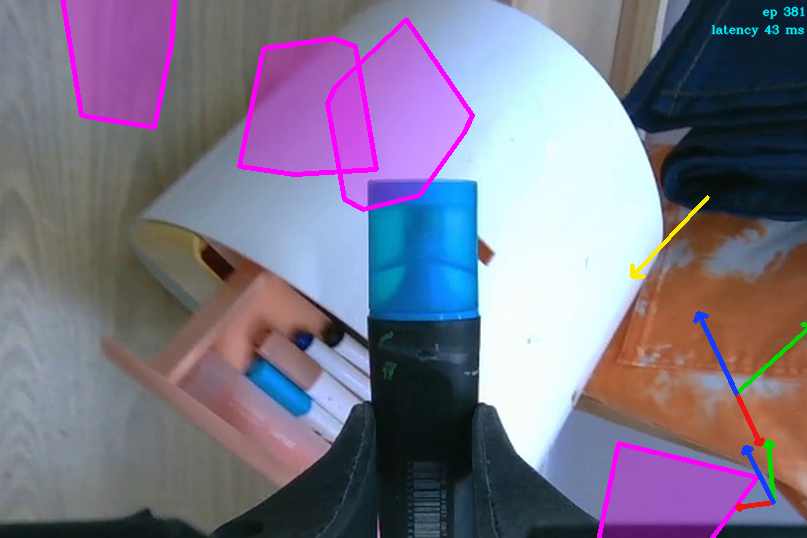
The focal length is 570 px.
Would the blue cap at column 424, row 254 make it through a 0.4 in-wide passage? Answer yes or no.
no

